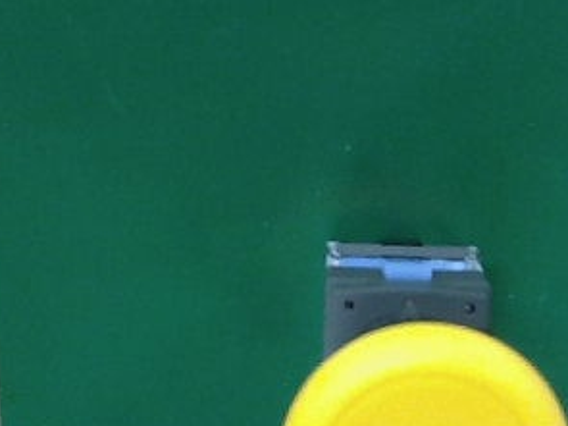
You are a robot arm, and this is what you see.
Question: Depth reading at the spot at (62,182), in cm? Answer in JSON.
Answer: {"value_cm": 18.2}

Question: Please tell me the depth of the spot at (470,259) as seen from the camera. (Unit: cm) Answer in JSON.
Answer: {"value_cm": 17.9}

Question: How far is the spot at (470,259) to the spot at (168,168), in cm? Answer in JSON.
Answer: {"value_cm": 6.3}

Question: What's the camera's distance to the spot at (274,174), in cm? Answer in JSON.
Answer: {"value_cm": 18.0}

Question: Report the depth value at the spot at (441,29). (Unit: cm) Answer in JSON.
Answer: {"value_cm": 17.4}

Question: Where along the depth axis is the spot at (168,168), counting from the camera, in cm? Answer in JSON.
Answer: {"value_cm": 18.1}

